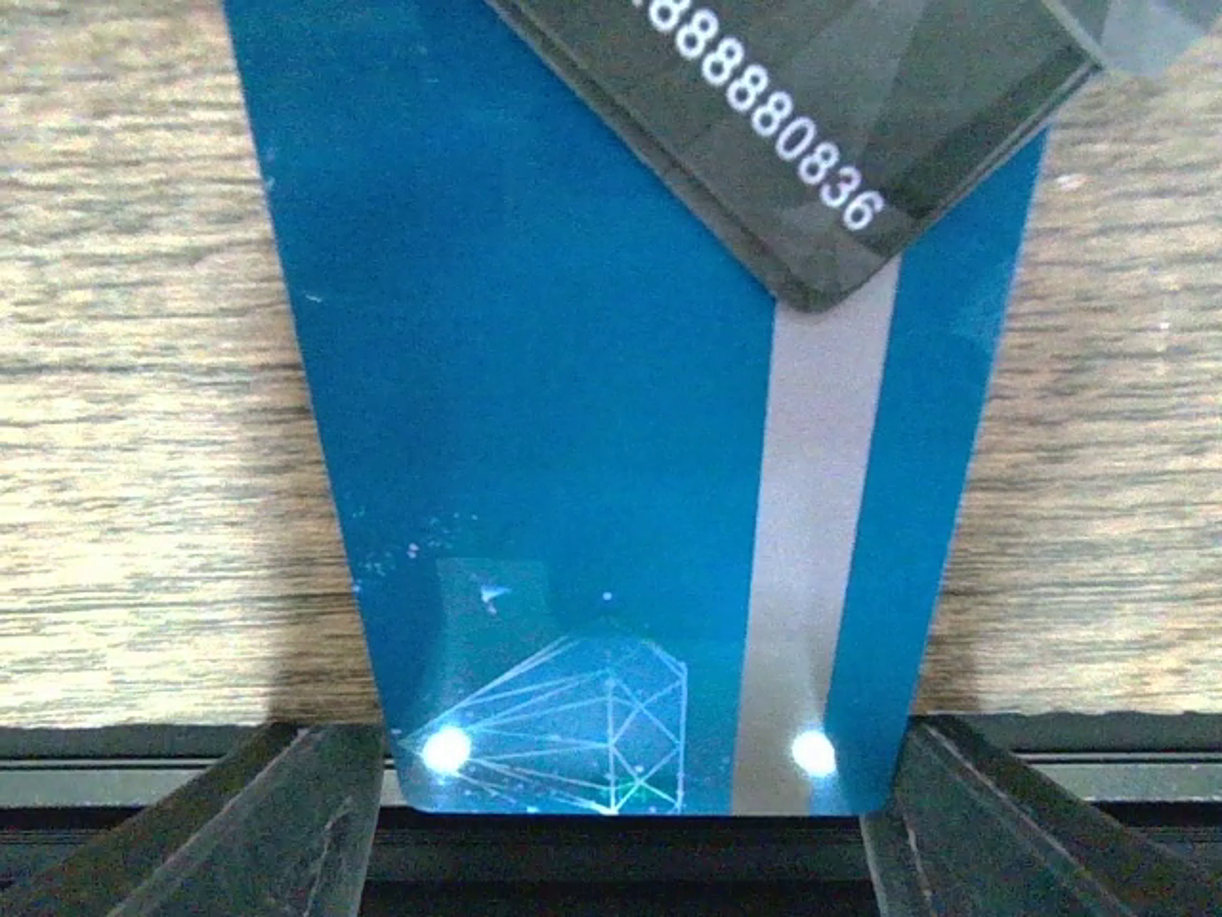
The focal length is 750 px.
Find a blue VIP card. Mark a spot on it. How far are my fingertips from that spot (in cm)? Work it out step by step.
Where the fingertips would meet: pixel (619, 727), depth ≈ 9.5 cm
Blue VIP card: pixel (646, 497), depth ≈ 6.4 cm
Forward = object depth − fingertip depth = 6.4 − 9.5 = -3.1 cm
Right of the fingertips ≈ 0.2 cm
Down from the fingertips ≈ -3.1 cm
Total distance = √(forward² + right² + down²) = √((-3.1)² + 0.2² + (-3.1)²) = 4.4 cm
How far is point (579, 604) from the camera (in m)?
0.07
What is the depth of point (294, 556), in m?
0.07
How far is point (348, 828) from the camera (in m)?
0.09
